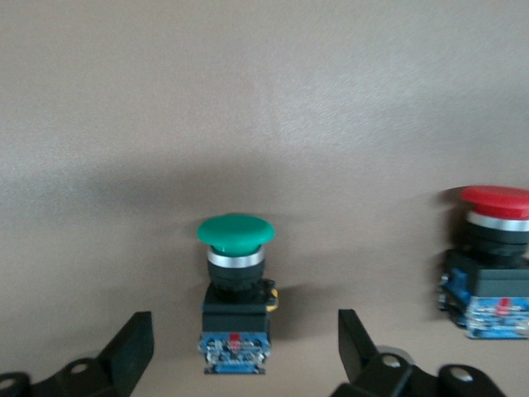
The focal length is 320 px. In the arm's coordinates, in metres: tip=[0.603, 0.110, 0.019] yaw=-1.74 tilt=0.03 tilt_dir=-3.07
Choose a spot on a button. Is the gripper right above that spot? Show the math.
Button: pixel (235, 274)
Spot straight below the gripper: (245, 316)
Gap right in the image ≈ -0.005 m
Gap up in the image ≈ 0.023 m
Image right, in the arm's axes = (cos(yaw), sin(yaw)) = (cos(-1.74), sin(-1.74)) = (-0.168, -0.986)
Image up, in the arm's axes = (-sin(yaw), cos(yaw)) = (0.986, -0.168)
Move = gap right × image right + gap up × image up = -0.005 × (-0.168, -0.986) + 0.023 × (0.986, -0.168) = (0.024, 0.001) m
Target = tip + move = (0.603, 0.110) + (0.024, 0.001) = (0.627, 0.111) m
Length of the move = √(0.024² + 0.001²) = 0.024 m
Lined up (within 0.02 m)? 0.024 ≥ 0.02, so no
